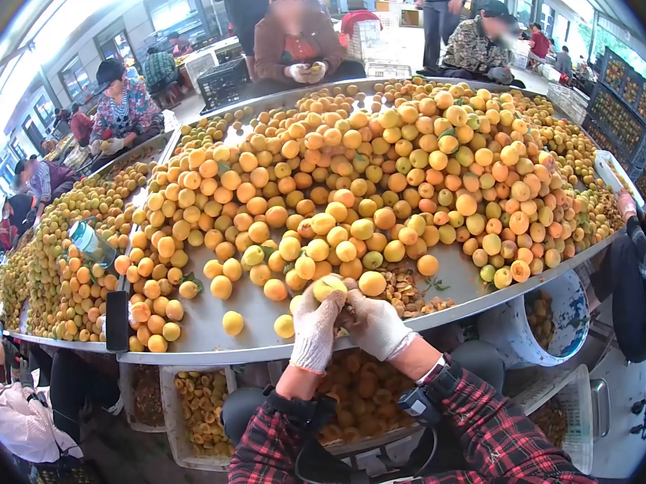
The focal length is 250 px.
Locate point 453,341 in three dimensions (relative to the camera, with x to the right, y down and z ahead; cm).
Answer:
(46.2, 35.0, 74.3)

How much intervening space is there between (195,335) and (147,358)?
0.143m

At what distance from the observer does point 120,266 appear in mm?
522

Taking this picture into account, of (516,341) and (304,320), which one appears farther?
(516,341)

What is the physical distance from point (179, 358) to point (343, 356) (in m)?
0.468

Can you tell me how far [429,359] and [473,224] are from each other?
0.349 m

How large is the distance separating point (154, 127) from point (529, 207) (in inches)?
75.33

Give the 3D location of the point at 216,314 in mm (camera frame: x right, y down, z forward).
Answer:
(-252, 170, 535)

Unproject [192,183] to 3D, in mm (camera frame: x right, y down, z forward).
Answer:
(-350, -160, 591)

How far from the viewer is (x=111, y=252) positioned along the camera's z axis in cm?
56.2

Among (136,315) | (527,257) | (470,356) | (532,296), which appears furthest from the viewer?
(532,296)

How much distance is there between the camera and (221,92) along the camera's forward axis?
1.573m

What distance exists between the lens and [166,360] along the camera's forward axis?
42.8 cm

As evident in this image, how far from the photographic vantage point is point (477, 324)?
815mm

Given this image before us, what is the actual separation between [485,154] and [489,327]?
1.877 ft

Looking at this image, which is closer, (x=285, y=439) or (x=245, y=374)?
(x=285, y=439)

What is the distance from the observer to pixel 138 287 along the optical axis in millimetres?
545

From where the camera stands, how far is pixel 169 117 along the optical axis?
1.744 meters

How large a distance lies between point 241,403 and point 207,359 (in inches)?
5.02

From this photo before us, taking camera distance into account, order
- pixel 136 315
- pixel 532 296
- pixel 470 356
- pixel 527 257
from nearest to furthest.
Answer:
pixel 470 356
pixel 527 257
pixel 136 315
pixel 532 296

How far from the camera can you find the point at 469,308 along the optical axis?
15.69 inches

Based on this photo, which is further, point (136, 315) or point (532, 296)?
point (532, 296)

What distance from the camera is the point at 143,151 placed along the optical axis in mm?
1049
